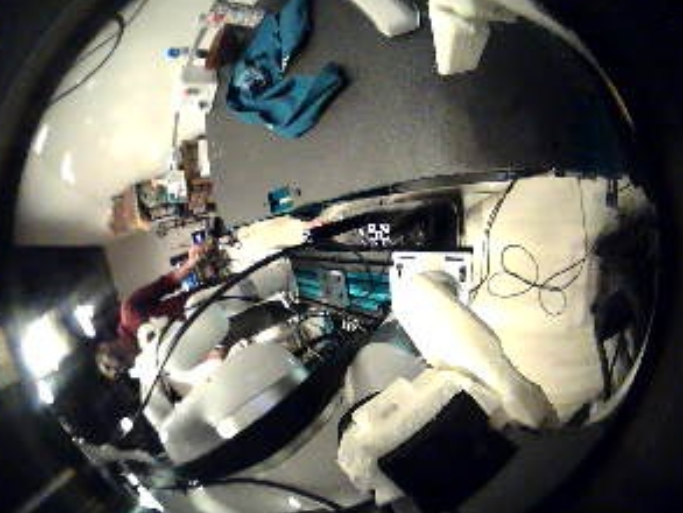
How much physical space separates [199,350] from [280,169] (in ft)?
1.444

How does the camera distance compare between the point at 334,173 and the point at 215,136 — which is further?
the point at 215,136

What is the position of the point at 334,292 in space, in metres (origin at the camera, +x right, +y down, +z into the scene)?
(-0.018, 0.094, 0.453)

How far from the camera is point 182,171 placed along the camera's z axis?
999mm

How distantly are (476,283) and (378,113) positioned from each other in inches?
41.00

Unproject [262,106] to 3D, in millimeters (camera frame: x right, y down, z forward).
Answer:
(-157, -300, 259)

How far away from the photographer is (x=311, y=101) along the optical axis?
0.648ft

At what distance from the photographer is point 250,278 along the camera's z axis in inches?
19.68

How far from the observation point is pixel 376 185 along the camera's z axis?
217 millimetres

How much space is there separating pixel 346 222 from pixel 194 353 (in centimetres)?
59.0

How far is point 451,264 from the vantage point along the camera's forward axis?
9.99 inches

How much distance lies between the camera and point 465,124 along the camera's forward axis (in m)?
0.127

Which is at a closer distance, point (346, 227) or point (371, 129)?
point (371, 129)

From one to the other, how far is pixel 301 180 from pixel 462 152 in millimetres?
255

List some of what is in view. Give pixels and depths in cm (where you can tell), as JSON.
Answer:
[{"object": "teal cloth", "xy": [280, 73]}, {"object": "dark grey table", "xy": [432, 115], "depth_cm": 14.3}]

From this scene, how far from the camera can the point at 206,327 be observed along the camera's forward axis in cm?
31.4

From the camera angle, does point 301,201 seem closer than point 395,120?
No

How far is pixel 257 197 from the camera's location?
42.1 cm
